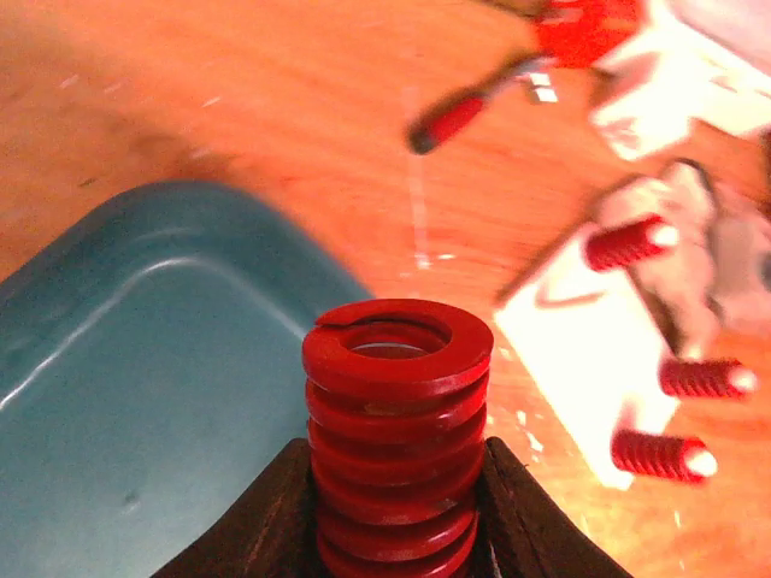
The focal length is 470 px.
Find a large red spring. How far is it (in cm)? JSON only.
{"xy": [398, 367], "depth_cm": 6.9}
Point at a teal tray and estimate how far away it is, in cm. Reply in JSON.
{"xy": [153, 328], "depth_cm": 21.8}
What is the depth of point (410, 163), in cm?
30.8
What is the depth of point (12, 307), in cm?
18.8
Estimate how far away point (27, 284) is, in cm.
19.2
